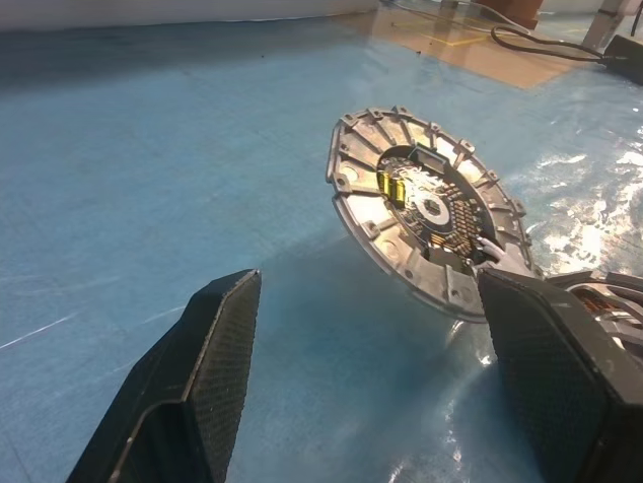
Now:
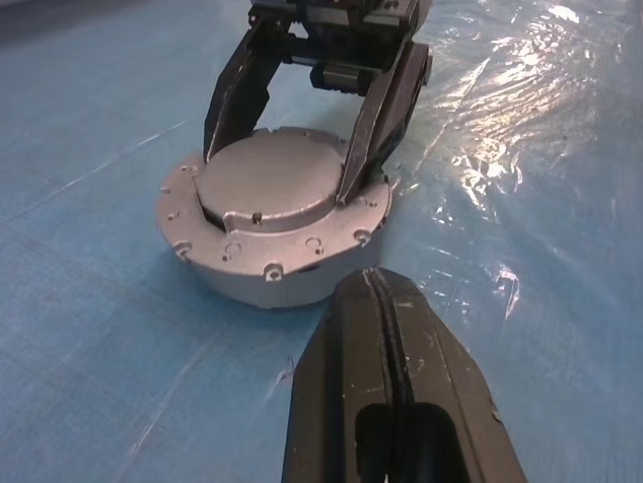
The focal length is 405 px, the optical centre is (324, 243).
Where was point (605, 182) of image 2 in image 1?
out of view
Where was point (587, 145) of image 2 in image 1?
out of view
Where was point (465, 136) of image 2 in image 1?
out of view
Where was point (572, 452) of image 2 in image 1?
out of view
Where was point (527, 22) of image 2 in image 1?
out of view
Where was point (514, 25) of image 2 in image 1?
out of view
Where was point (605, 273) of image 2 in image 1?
out of view
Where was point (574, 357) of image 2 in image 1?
out of view
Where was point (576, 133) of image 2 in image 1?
out of view
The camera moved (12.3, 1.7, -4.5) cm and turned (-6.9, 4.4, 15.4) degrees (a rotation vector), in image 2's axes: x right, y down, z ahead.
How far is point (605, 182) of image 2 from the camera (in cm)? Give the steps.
Match in image 1: out of view, so can't triangulate
Depth ~ 24.0 cm
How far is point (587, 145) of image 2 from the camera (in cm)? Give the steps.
Match in image 1: out of view, so can't triangulate
Depth ~ 26.9 cm
